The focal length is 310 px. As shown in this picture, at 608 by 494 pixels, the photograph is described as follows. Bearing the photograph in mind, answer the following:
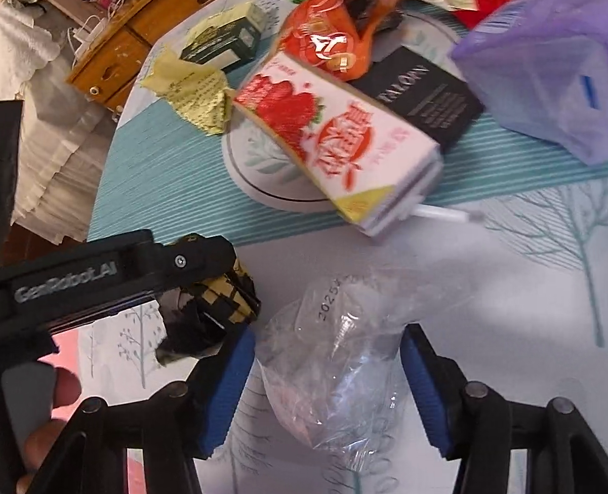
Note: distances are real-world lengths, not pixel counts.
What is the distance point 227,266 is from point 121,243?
0.227 feet

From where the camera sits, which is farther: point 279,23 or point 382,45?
point 279,23

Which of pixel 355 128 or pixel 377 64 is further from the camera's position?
pixel 377 64

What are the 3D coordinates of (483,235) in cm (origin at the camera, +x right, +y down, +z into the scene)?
(8.9, -0.6, 13.8)

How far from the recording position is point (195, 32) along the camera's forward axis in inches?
11.59

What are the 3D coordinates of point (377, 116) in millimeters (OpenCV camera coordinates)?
(34, -63, 138)

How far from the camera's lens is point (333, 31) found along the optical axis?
182 mm

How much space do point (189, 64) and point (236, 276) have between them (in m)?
0.21

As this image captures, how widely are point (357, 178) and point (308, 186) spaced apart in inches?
2.47

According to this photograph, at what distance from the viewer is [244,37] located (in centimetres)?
25.6

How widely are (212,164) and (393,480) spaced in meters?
0.26

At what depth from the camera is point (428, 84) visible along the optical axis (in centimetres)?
16.7

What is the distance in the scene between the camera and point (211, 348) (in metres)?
0.16

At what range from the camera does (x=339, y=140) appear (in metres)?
0.14

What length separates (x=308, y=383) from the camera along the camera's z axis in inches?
4.98

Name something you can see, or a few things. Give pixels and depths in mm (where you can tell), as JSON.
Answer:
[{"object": "purple bag", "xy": [574, 57]}, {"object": "crumpled clear plastic bag", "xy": [336, 372]}, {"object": "wooden dresser", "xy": [144, 23], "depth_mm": 580}]

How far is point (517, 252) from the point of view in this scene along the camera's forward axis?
0.13 metres

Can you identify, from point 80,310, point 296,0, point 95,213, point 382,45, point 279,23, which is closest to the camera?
point 80,310
